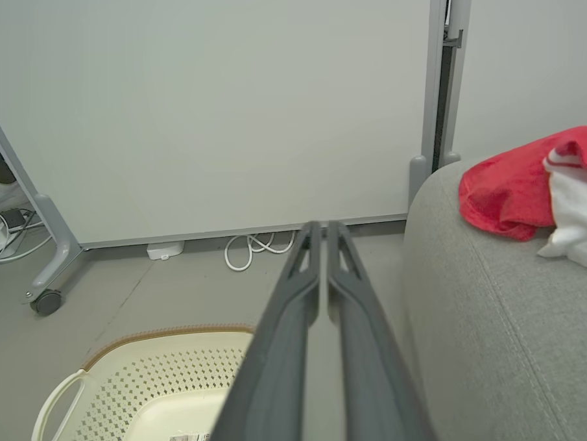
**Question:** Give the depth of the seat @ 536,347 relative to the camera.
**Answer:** 20.9 centimeters

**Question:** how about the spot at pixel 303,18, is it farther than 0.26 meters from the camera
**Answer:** yes

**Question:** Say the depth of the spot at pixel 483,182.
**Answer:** 32.7 centimeters

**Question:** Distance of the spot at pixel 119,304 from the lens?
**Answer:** 82.6 centimeters

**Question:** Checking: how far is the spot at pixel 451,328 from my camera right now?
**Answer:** 29.9 centimeters

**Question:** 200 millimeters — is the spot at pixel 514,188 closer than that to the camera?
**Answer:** no

